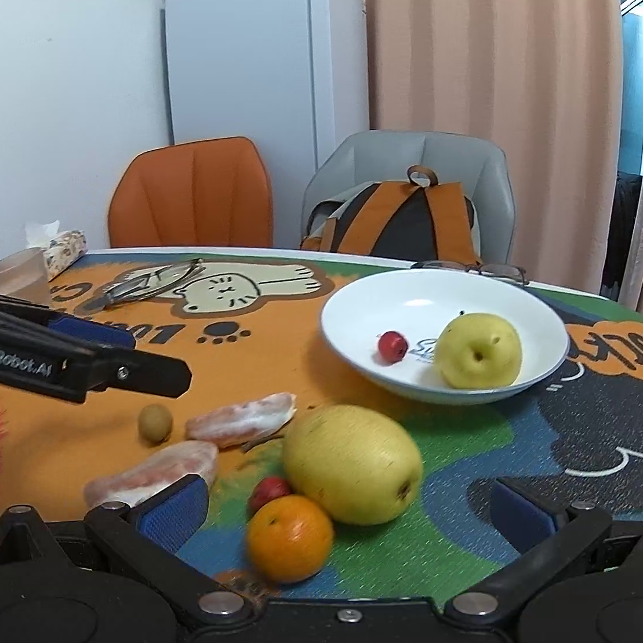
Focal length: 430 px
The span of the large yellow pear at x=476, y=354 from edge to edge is 59 mm.
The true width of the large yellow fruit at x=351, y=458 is 71 mm.
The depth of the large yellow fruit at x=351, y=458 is 198 mm.
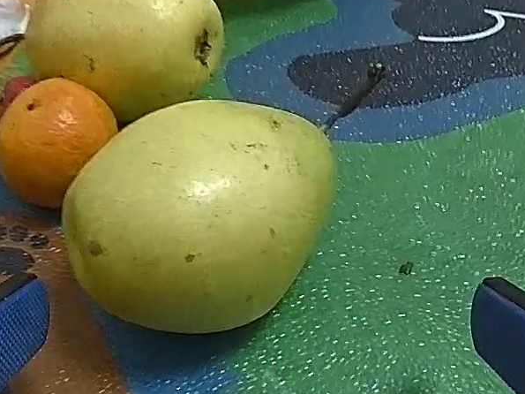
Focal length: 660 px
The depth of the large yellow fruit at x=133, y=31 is 217 mm.
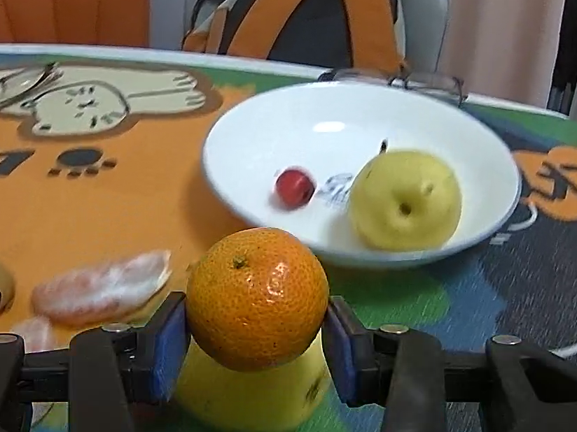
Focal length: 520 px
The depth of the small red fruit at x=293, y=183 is 319 mm.
